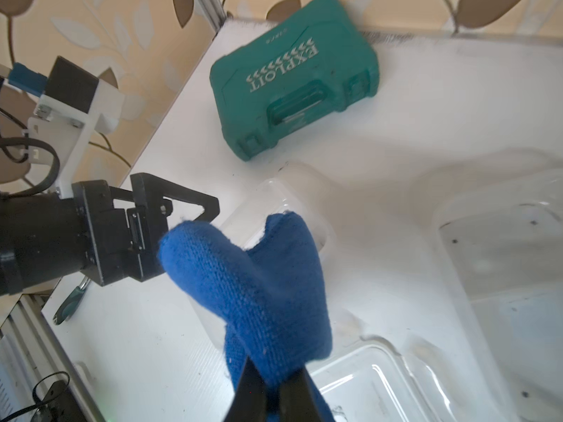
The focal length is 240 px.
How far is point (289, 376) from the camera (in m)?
0.070
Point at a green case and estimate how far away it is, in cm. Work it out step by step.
Pixel: (294, 91)
Edge pixels: (217, 112), (364, 37)
Apparent span = sqrt((364 - 217)^2 + (112 - 37)^2) = 165 px
Real span ≈ 24.0 cm
Distance = focal length * real span / apparent span = 240 * 24.0 / 165 = 34.9 cm
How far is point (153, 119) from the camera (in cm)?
58.2
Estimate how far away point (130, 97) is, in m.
0.530
